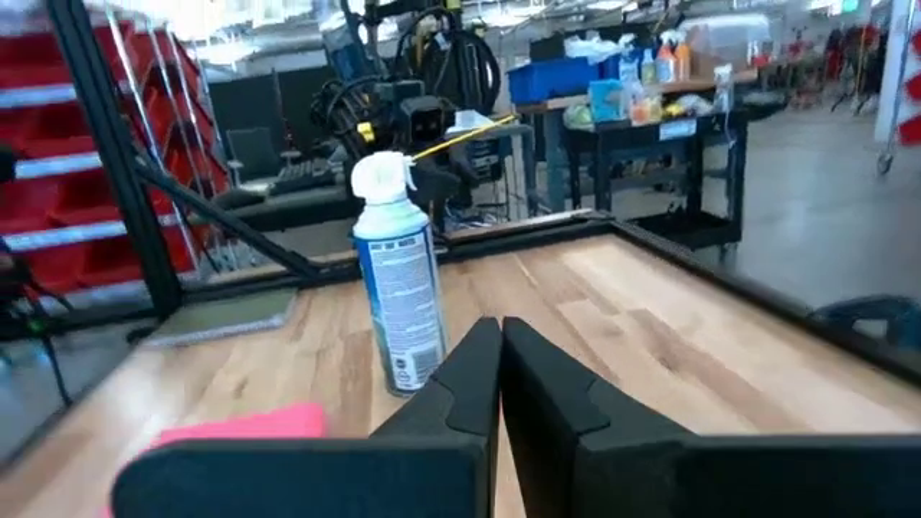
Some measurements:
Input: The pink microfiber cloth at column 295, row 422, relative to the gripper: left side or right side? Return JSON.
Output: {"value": "left"}
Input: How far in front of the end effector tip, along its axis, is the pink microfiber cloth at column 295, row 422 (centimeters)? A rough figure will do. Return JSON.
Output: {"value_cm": 21}
